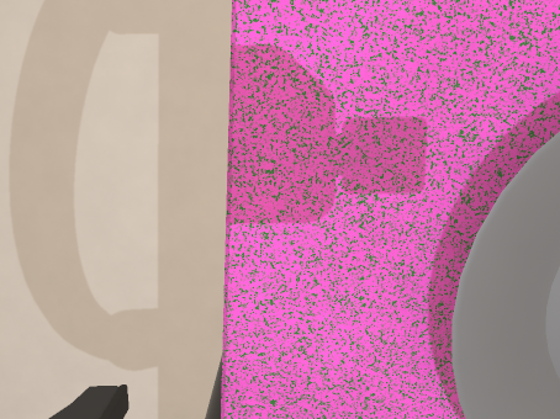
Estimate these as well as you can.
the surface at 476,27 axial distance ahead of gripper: 125 mm
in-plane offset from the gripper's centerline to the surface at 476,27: Right: 57 mm / up: 85 mm
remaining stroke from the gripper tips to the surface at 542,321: 120 mm
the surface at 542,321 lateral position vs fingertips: Right: 91 mm
